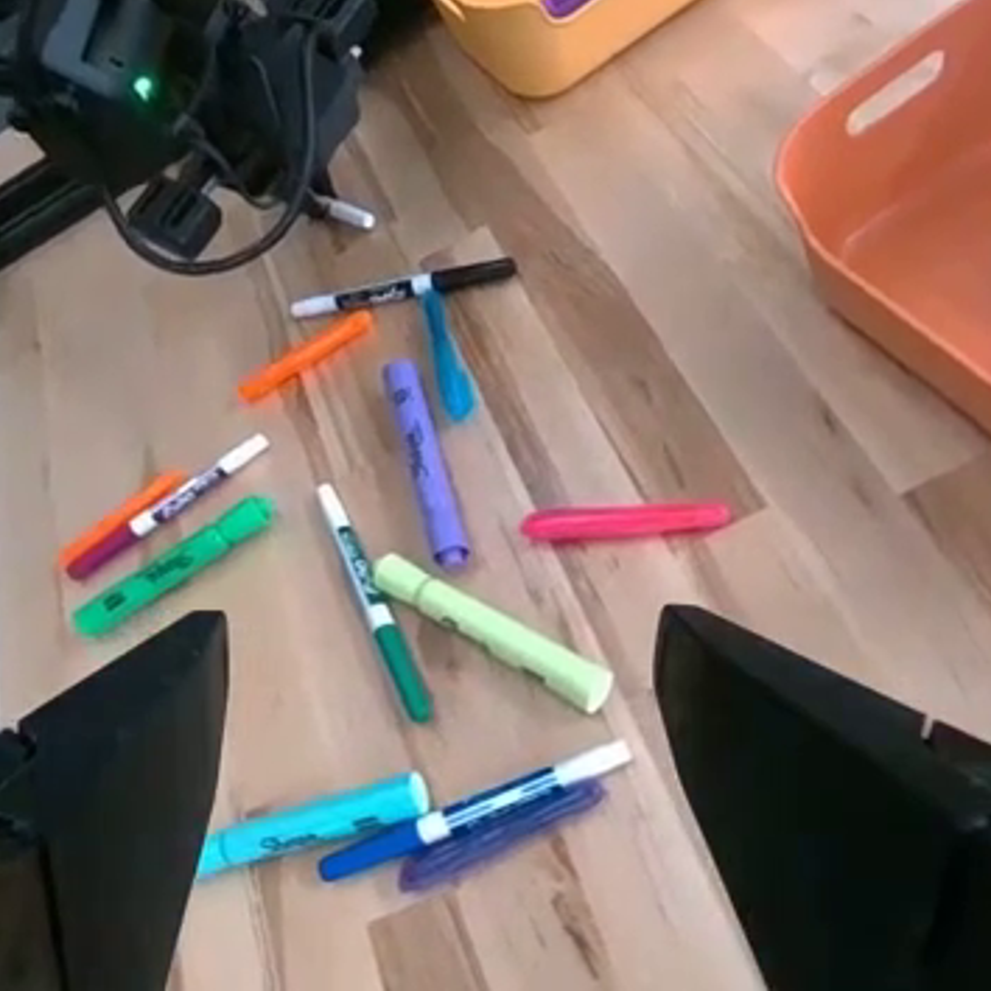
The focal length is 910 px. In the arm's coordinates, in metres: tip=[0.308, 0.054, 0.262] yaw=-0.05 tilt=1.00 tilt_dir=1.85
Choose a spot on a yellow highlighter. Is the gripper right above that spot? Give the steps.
Yellow highlighter: pixel (578, 678)
Spot straight below the gripper: (751, 909)
Error right in the image ≈ -0.045 m
Error up in the image ≈ 0.085 m
Image right, in the arm's axes = (cos(yaw), sin(yaw)) = (cos(-0.05), sin(-0.05)) = (0.999, -0.050)
Image up, in the arm's axes = (-sin(yaw), cos(yaw)) = (0.050, 0.999)
Move = error right × image right + error up × image up = -0.045 × (0.999, -0.050) + 0.085 × (0.050, 0.999) = (-0.041, 0.087) m
New position = tip + move = (0.308, 0.054) + (-0.041, 0.087) = (0.267, 0.141) m
Length of the move = √((-0.041)² + 0.087²) = 0.096 m
Lined up (within 0.02 m)? 0.096 ≥ 0.02, so no
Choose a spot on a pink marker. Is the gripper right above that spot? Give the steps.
Pink marker: pixel (634, 519)
Spot straight below the gripper: (751, 909)
Error right in the image ≈ -0.015 m
Error up in the image ≈ 0.151 m
Image right, in the arm's axes = (cos(yaw), sin(yaw)) = (cos(-0.05), sin(-0.05)) = (0.999, -0.050)
Image up, in the arm's axes = (-sin(yaw), cos(yaw)) = (0.050, 0.999)
Move = error right × image right + error up × image up = -0.015 × (0.999, -0.050) + 0.151 × (0.050, 0.999) = (-0.007, 0.152) m
New position = tip + move = (0.308, 0.054) + (-0.007, 0.152) = (0.301, 0.206) m
Length of the move = √((-0.007)² + 0.152²) = 0.152 m
Lined up (within 0.02 m)? 0.152 ≥ 0.02, so no
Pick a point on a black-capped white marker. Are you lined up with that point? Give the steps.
Black-capped white marker: pixel (491, 272)
Spot straight below the gripper: (751, 909)
Error right in the image ≈ -0.065 m
Error up in the image ≈ 0.316 m
Image right, in the arm's axes = (cos(yaw), sin(yaw)) = (cos(-0.05), sin(-0.05)) = (0.999, -0.050)
Image up, in the arm's axes = (-sin(yaw), cos(yaw)) = (0.050, 0.999)
Move = error right × image right + error up × image up = -0.065 × (0.999, -0.050) + 0.316 × (0.050, 0.999) = (-0.049, 0.319) m
New position = tip + move = (0.308, 0.054) + (-0.049, 0.319) = (0.259, 0.373) m
Length of the move = √((-0.049)² + 0.319²) = 0.323 m
Lined up (within 0.02 m)? 0.323 ≥ 0.02, so no
